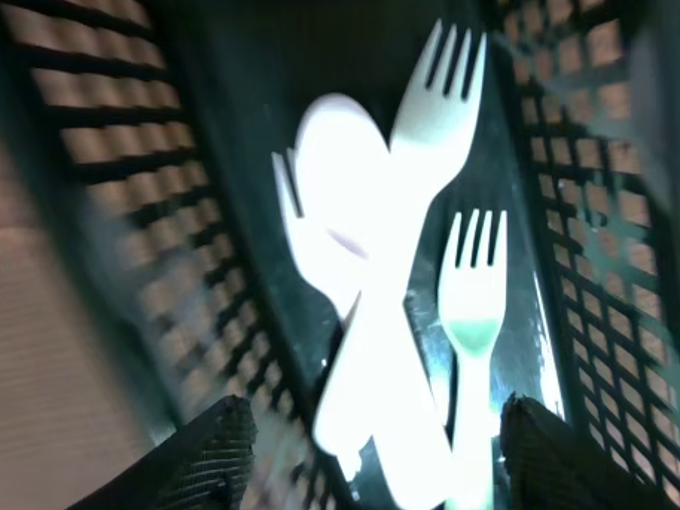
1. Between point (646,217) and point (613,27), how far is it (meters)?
0.041
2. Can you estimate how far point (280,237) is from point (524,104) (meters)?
0.094
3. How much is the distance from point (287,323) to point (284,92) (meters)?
0.083
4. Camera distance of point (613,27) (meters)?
0.092
